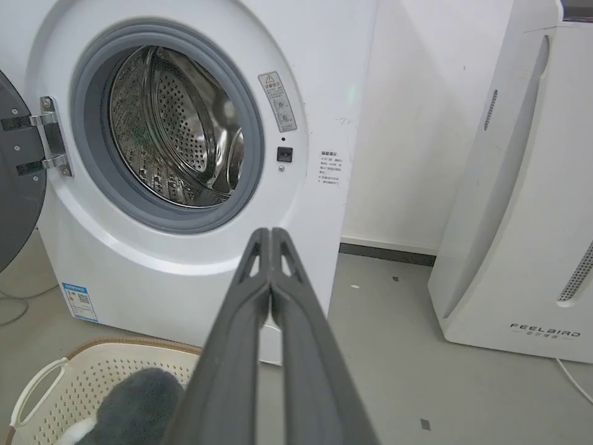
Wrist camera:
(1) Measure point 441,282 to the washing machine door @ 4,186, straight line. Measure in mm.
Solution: About 944 millimetres
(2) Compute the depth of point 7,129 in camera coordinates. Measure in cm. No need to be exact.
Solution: About 41 centimetres
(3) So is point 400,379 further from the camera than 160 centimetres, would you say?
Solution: No
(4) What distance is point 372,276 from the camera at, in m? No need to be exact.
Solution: About 0.99 metres
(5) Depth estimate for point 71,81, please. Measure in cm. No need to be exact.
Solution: About 44 centimetres
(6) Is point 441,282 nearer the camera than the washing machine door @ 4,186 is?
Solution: No
